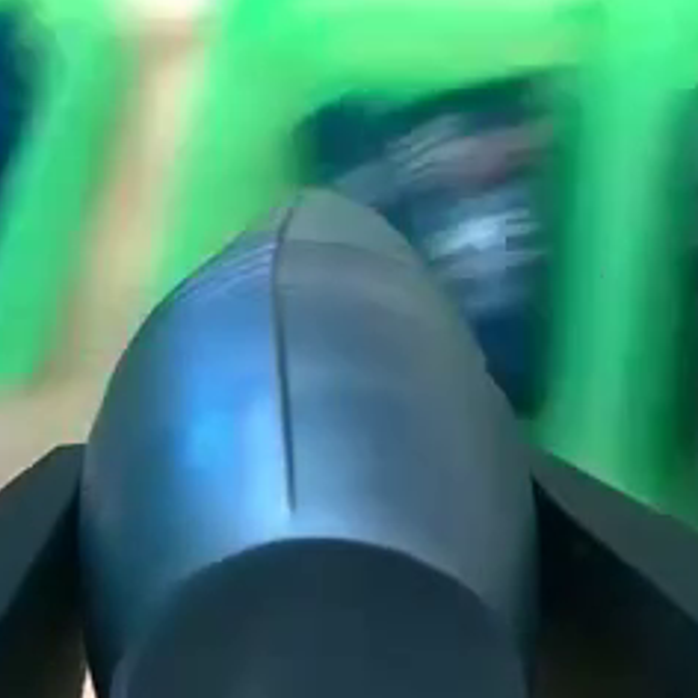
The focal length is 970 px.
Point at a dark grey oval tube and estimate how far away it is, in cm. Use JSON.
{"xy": [312, 516], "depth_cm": 7.1}
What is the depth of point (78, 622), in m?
0.088
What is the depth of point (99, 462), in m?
0.090
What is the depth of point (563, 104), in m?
0.282
